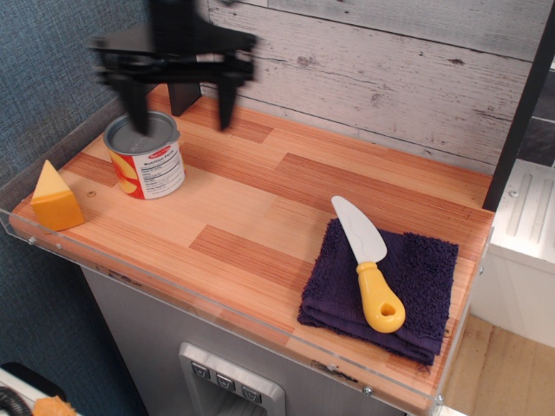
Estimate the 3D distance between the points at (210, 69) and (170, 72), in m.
0.026
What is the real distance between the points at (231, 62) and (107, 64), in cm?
7.8
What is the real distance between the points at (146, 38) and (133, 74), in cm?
2.4
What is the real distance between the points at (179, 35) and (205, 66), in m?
0.034
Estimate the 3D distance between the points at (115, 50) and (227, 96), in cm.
7.4
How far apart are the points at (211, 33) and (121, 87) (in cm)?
6.6
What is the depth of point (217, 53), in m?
0.328
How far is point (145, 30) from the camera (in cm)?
33.6
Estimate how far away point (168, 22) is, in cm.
30.6
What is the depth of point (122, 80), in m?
0.330
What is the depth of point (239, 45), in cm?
33.1
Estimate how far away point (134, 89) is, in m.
0.337
